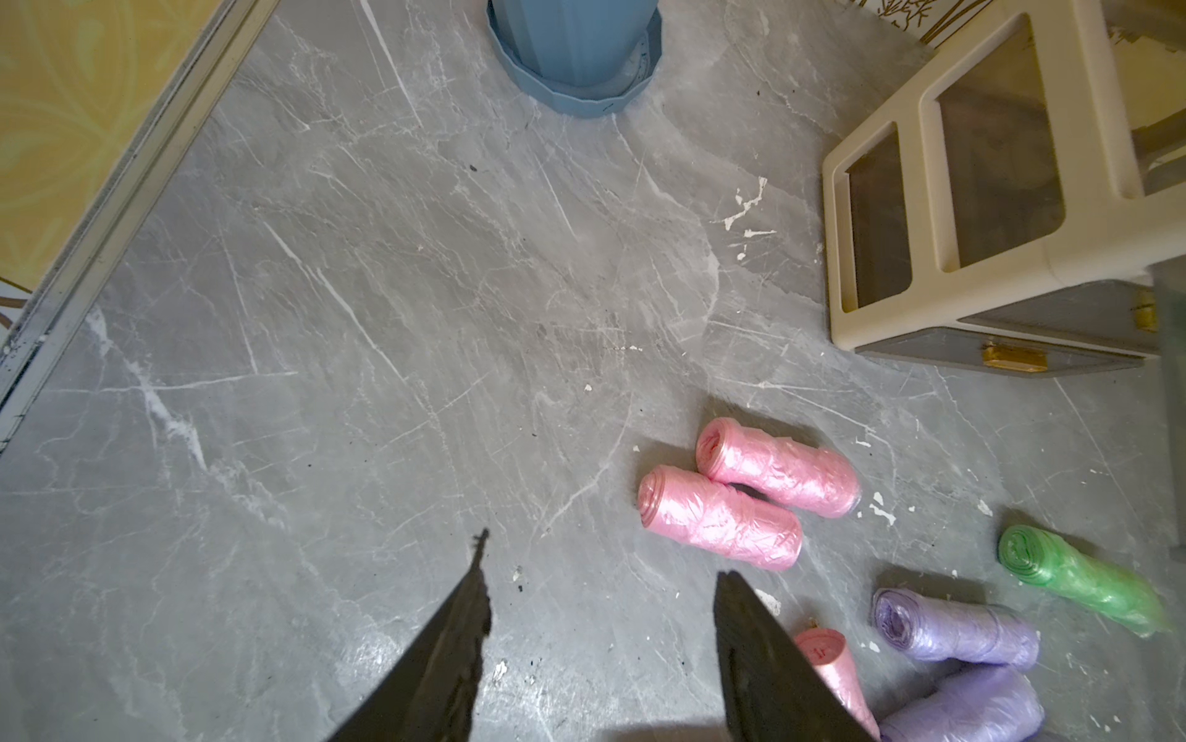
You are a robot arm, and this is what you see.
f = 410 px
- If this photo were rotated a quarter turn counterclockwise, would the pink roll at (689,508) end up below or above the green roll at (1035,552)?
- below
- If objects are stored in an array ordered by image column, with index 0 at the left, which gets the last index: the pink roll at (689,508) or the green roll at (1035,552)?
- the green roll
